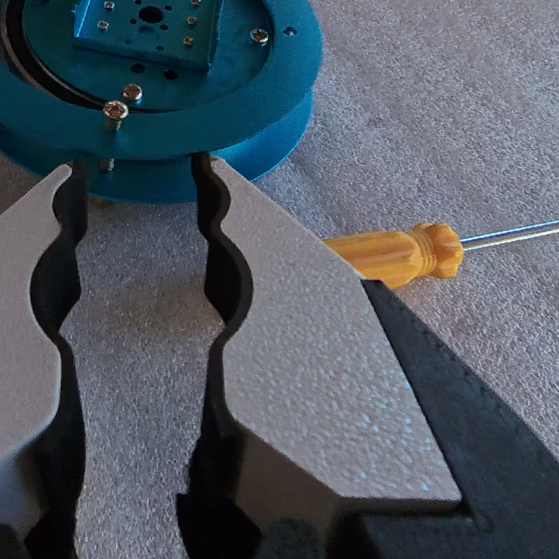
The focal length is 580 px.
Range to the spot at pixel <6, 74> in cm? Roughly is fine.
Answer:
The spot at pixel <6, 74> sits about 15 cm away.
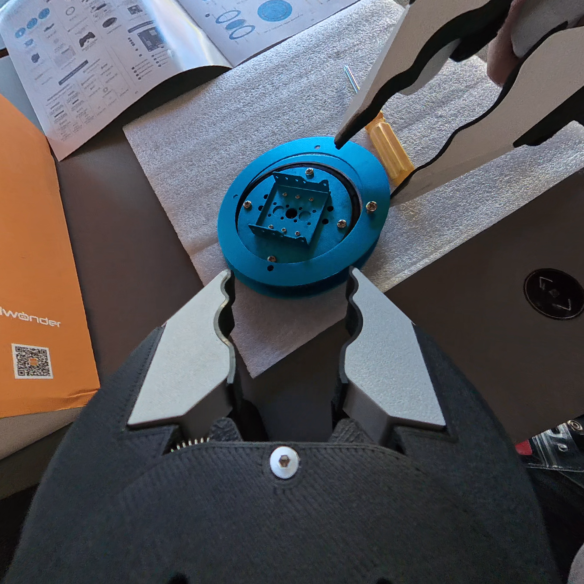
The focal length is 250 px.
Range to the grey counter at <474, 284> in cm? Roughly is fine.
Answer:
The grey counter at <474, 284> sits about 17 cm away.
